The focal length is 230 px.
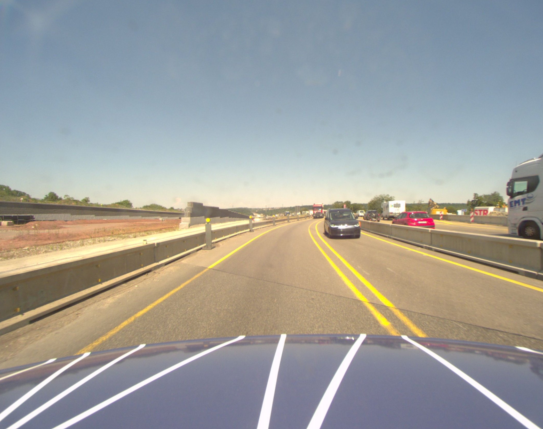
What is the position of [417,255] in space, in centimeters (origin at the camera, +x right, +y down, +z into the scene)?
(551, 155, 853)

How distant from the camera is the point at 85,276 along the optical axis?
4.83m

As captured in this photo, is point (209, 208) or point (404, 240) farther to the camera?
point (209, 208)

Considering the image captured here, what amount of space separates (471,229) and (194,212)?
42.2 metres

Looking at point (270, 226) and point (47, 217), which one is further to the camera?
point (47, 217)

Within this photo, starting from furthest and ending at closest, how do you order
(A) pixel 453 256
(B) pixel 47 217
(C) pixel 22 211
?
(B) pixel 47 217, (C) pixel 22 211, (A) pixel 453 256

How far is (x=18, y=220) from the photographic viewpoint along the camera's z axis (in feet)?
168

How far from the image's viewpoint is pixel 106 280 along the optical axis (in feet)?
17.5

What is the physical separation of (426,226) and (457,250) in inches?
302

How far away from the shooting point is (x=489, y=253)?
19.3 ft

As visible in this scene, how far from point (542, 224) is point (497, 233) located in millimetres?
6623

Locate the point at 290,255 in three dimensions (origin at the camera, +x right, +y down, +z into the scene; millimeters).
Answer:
(821, 1670, 9459)

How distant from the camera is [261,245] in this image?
13.0 metres

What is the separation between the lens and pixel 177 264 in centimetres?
852

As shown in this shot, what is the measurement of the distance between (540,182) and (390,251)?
279 inches

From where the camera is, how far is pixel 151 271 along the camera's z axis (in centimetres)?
694

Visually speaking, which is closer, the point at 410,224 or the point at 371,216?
the point at 410,224

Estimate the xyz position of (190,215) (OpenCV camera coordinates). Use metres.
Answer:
(-14.97, 0.27, 44.83)

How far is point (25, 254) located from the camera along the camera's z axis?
15342 millimetres

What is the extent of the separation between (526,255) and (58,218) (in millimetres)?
87631

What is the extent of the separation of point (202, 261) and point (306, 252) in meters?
4.37

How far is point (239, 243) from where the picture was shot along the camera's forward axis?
555 inches

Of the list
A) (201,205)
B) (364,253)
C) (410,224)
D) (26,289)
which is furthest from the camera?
(201,205)
